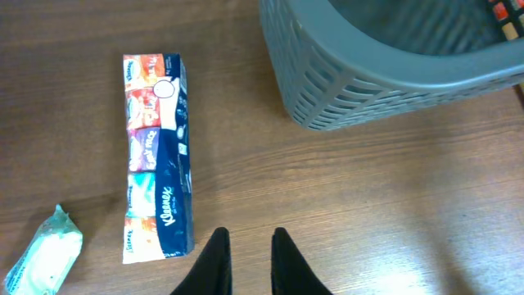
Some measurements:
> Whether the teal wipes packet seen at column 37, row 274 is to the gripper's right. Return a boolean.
False
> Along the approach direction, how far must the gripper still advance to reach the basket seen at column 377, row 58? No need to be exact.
51 millimetres.
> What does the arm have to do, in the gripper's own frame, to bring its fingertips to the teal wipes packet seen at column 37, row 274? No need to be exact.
268 millimetres to the left / 201 millimetres down / 144 millimetres forward.
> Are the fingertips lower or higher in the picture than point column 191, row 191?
Lower.
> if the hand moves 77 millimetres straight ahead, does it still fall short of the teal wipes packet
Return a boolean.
True
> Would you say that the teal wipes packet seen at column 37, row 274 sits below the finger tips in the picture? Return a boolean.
True.
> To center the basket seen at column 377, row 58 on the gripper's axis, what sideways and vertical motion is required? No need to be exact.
51 millimetres to the right / 56 millimetres up.
